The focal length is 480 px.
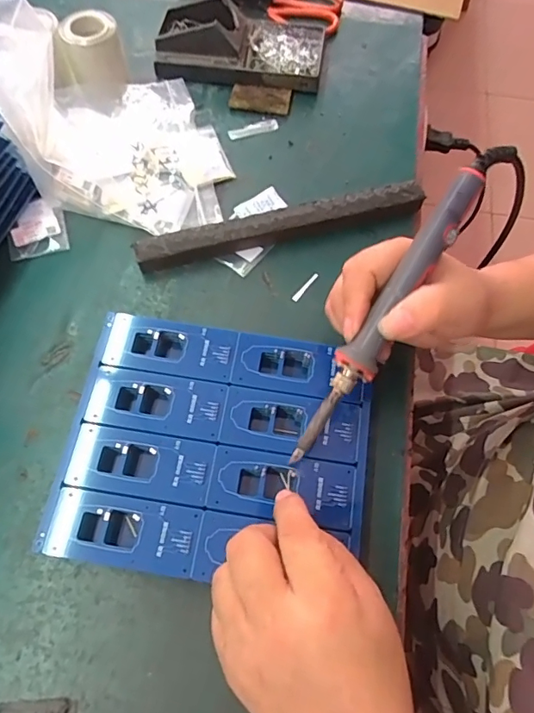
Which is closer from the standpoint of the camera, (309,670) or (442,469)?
(309,670)

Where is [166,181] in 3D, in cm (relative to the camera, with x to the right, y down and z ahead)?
(-8.3, -14.5, 39.9)

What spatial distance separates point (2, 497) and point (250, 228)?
26.0cm

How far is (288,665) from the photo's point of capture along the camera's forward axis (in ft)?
0.704

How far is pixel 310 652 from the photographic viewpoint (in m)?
0.212

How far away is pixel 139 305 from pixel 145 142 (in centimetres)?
14.2

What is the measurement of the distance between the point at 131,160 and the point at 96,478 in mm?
258

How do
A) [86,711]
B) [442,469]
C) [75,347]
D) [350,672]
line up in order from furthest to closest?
[442,469]
[75,347]
[86,711]
[350,672]

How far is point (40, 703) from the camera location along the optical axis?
271 millimetres

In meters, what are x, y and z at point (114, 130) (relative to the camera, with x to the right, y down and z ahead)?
(-0.129, -0.190, 0.407)

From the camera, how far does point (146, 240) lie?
0.378 m

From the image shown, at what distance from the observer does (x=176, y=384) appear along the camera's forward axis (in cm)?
32.8

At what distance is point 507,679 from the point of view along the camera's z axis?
0.254 metres

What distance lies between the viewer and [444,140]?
0.524 m

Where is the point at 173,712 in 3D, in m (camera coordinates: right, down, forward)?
(-0.053, 0.201, 0.270)

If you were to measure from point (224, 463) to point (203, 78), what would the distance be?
0.377m

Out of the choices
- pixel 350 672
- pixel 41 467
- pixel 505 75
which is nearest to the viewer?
pixel 350 672

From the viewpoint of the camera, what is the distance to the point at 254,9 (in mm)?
507

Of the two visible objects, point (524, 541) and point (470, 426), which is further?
point (470, 426)

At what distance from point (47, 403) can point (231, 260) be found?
175 mm

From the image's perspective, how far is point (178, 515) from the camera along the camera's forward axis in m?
0.295

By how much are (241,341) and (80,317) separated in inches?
5.05
